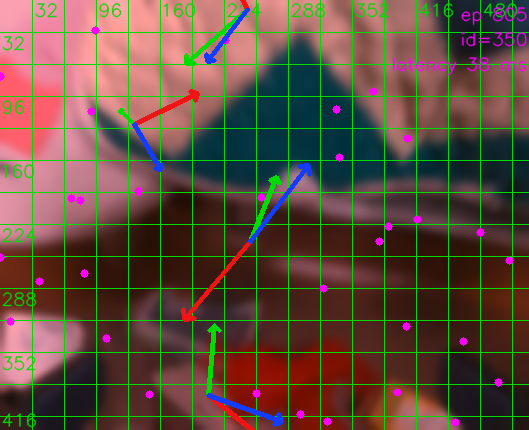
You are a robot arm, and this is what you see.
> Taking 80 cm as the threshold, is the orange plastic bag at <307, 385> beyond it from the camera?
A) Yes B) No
B
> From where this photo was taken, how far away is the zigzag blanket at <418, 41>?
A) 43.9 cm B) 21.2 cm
B
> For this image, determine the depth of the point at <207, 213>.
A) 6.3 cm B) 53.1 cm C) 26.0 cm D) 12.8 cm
B
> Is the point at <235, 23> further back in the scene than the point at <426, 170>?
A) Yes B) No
B
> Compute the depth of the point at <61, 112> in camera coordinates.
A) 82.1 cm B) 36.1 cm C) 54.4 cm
B
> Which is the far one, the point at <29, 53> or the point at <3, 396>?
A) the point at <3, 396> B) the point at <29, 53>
B
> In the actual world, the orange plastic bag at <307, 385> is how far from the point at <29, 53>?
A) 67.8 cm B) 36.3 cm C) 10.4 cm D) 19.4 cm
B
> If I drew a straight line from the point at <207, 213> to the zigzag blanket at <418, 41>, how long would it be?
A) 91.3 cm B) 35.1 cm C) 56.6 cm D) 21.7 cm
B
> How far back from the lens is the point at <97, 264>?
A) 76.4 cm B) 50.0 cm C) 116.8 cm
B
